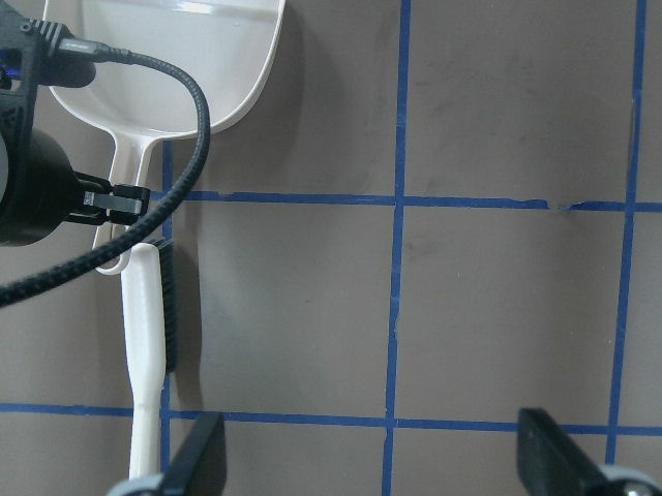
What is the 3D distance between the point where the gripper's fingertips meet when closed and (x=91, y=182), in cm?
25.2

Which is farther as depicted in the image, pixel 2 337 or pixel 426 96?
pixel 2 337

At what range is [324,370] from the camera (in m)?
0.51

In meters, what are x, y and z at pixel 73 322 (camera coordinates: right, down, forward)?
(-0.286, 0.085, 0.519)

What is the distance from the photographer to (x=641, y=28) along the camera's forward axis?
47.8 centimetres

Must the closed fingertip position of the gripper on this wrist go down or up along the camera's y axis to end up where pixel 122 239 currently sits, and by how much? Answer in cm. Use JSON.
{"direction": "up", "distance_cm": 6.3}

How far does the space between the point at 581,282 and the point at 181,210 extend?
42.7 cm

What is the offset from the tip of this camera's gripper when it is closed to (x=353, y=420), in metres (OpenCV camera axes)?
(0.006, 0.130, 0.357)

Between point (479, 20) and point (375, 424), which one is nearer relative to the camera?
point (479, 20)

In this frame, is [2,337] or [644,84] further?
[2,337]

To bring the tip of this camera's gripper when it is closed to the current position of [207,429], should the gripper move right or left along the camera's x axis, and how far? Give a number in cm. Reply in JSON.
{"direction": "left", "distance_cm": 4.7}

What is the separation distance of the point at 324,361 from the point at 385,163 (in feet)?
0.72

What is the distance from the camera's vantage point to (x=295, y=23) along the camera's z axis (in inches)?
19.24

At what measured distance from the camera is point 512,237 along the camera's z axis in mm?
497

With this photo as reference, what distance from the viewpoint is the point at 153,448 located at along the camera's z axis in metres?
0.46

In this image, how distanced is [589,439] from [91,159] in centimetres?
60.9

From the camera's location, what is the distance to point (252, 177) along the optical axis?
501 millimetres

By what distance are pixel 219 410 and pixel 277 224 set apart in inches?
8.38

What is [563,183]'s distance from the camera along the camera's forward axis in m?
0.49

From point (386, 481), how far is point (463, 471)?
0.277ft

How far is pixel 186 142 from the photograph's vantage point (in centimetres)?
50.1

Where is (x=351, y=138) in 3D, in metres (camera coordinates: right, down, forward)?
(0.014, -0.110, 0.495)

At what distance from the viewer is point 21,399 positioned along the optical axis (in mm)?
527

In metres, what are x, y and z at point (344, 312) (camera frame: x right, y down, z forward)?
(0.008, 0.072, 0.509)

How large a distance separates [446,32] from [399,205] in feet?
0.59
